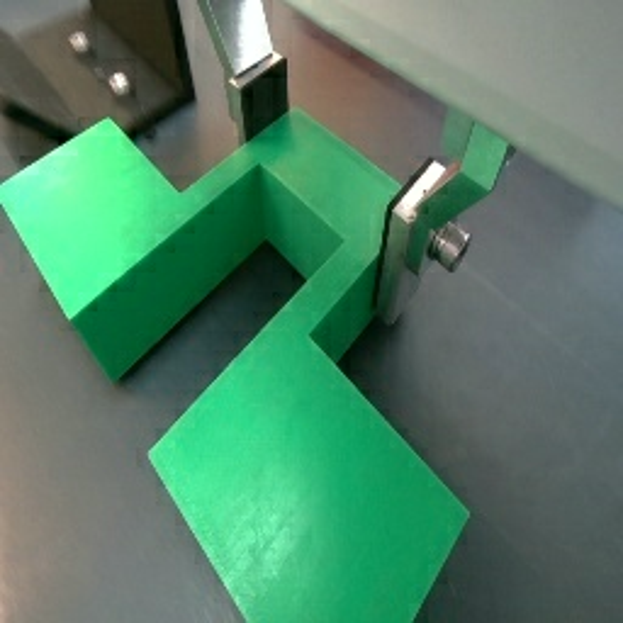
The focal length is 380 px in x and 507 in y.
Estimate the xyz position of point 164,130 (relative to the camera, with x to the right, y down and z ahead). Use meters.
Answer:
(-0.075, -0.073, 0.203)

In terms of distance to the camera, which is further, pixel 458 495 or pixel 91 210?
pixel 91 210

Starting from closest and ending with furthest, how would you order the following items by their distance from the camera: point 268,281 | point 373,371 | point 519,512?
point 519,512
point 373,371
point 268,281

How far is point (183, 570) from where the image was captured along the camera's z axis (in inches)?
4.24

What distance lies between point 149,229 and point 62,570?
0.084 meters

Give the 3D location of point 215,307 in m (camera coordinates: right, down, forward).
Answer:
(-0.035, -0.001, 0.149)

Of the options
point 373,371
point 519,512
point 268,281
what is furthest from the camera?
point 268,281

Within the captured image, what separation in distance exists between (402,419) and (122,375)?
0.099 meters

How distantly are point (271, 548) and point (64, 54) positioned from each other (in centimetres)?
25.0

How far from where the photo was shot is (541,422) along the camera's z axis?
12.6cm

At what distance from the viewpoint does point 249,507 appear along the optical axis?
0.093 m

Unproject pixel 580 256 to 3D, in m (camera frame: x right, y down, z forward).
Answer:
(0.115, -0.017, 0.157)

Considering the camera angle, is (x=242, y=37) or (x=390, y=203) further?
(x=242, y=37)

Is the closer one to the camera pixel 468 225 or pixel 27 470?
pixel 27 470

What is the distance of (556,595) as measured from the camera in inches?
4.07

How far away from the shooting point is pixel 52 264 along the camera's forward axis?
130 mm

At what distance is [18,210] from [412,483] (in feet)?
0.511

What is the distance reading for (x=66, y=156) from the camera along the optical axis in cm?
15.7

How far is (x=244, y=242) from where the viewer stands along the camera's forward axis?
0.556 feet

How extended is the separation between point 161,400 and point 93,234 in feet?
0.169

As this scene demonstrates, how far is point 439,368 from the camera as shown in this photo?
0.443ft

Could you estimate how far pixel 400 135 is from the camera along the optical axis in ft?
0.644

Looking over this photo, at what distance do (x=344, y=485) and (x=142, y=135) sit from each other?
0.577 feet
